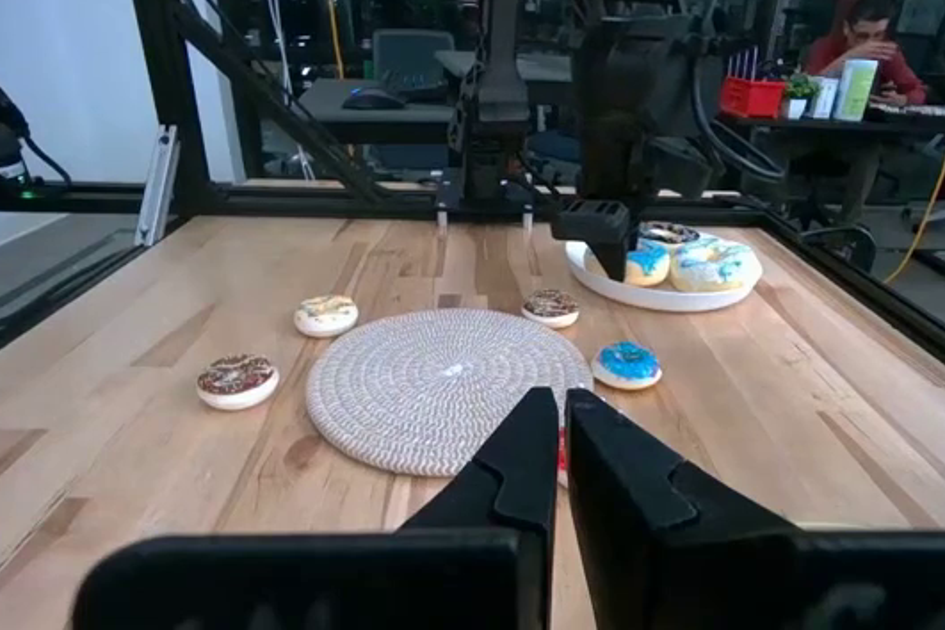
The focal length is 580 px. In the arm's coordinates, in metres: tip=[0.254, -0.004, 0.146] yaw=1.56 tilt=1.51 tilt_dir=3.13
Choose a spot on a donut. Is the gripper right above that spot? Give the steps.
Donut: pixel (237, 381)
Spot straight below the gripper: below the image
Error right in the image: about -0.184 m
Error up in the image: about 0.230 m
Image right, in the arm's axes = (cos(yaw), sin(yaw)) = (cos(1.56), sin(1.56)) = (0.011, 1.000)
Image up, in the arm's axes = (-sin(yaw), cos(yaw)) = (-1.000, 0.011)
Move = error right * image right + error up * image up = -0.184 * (0.011, 1.000) + 0.230 * (-1.000, 0.011) = (-0.232, -0.181) m
Target = tip + move = (0.254, -0.004) + (-0.232, -0.181) = (0.022, -0.185) m
Length of the move = sqrt((-0.232)^2 + (-0.181)^2) = 0.294 m
Lined up (within 0.02 m)? 0.294 >= 0.02, so no
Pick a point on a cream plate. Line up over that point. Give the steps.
Cream plate: pixel (661, 299)
Spot straight below the gripper: below the image
Error right in the image: about 0.126 m
Error up in the image: about 0.378 m
Image right, in the arm's axes = (cos(yaw), sin(yaw)) = (cos(1.56), sin(1.56)) = (0.011, 1.000)
Image up, in the arm's axes = (-sin(yaw), cos(yaw)) = (-1.000, 0.011)
Move = error right * image right + error up * image up = 0.126 * (0.011, 1.000) + 0.378 * (-1.000, 0.011) = (-0.377, 0.130) m
Target = tip + move = (0.254, -0.004) + (-0.377, 0.130) = (-0.123, 0.126) m
Length of the move = sqrt((-0.377)^2 + 0.130^2) = 0.399 m
Lined up to begin with (within 0.02 m)? 0.399 >= 0.02, so no
